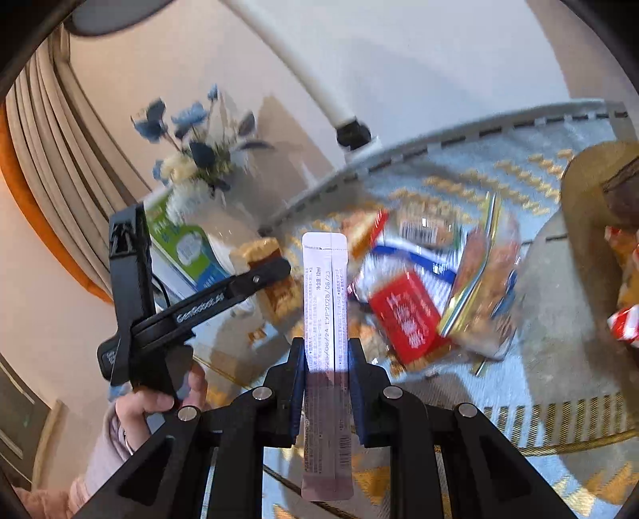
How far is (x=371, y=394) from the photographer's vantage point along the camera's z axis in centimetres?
7.9

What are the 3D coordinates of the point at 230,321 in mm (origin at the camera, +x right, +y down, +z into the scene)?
(-148, 67, 388)

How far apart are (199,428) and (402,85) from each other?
13.32 inches

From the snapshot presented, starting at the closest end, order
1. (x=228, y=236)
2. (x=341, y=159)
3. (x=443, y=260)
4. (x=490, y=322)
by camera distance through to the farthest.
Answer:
(x=490, y=322), (x=443, y=260), (x=341, y=159), (x=228, y=236)

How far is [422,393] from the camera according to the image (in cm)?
14.0

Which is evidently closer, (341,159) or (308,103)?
(308,103)

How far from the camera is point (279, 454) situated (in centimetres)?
16.0

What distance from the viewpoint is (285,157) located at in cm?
36.8

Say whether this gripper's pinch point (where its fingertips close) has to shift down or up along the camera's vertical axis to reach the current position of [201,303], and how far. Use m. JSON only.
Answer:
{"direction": "up", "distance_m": 0.023}

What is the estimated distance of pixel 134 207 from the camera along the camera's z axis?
13.2 cm

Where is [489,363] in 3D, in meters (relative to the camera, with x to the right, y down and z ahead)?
(0.107, 0.052, 0.123)

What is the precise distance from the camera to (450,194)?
8.40 inches

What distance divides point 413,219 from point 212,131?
399mm

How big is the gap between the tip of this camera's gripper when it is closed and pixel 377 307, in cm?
5.2

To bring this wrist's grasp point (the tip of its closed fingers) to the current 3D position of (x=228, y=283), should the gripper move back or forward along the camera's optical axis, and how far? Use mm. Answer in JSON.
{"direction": "forward", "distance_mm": 22}

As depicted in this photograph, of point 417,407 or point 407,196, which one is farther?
point 407,196

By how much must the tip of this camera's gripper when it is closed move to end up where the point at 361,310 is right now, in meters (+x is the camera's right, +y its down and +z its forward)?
(0.031, -0.014, 0.060)

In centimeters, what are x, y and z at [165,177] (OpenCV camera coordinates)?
(-27.4, -18.5, 34.8)

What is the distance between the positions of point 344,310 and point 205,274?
48.7 centimetres

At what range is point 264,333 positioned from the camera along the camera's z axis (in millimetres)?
303

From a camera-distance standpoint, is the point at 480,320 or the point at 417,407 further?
the point at 480,320

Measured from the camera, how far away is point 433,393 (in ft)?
0.444

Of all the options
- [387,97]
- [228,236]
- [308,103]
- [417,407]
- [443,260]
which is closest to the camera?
[417,407]

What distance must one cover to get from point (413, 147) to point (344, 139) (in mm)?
73

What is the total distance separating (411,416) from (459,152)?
22.4 cm

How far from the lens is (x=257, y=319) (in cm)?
33.9

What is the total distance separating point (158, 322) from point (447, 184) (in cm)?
27.1
